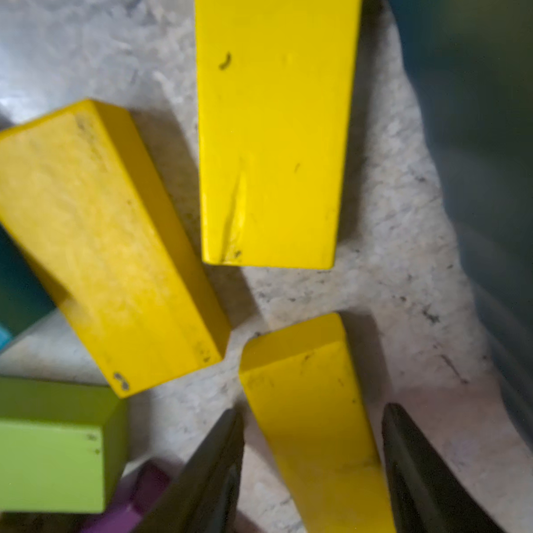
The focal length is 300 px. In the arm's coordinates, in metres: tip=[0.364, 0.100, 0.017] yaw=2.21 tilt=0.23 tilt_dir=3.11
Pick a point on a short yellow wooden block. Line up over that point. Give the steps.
Short yellow wooden block: at (309, 368)
Spot straight below the gripper: (311, 432)
Gap right in the image ≈ -0.002 m
Gap up in the image ≈ 0.029 m
Image right, in the arm's axes = (cos(yaw), sin(yaw)) = (cos(2.21), sin(2.21)) = (-0.597, 0.803)
Image up, in the arm's axes = (-sin(yaw), cos(yaw)) = (-0.803, -0.597)
Move = gap right · image right + gap up · image up = -0.002 · (-0.597, 0.803) + 0.029 · (-0.803, -0.597) = (-0.022, -0.019) m
Goal = tip + move = (0.364, 0.100) + (-0.022, -0.019) = (0.342, 0.081) m
Length of the move = √((-0.022)² + (-0.019)²) = 0.029 m
Lined up already (within 0.02 m)? 0.029 ≥ 0.02, so no
